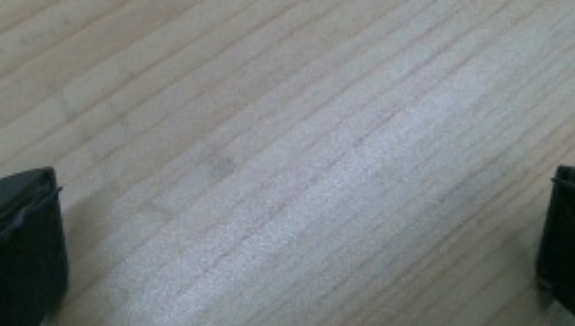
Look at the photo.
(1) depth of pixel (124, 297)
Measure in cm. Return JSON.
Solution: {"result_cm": 9.5}
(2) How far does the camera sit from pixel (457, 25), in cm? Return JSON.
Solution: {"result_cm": 12.2}
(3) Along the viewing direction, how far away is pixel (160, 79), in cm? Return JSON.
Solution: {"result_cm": 11.2}
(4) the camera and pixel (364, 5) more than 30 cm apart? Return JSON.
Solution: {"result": false}
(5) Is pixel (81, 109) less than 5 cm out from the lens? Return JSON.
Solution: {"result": false}
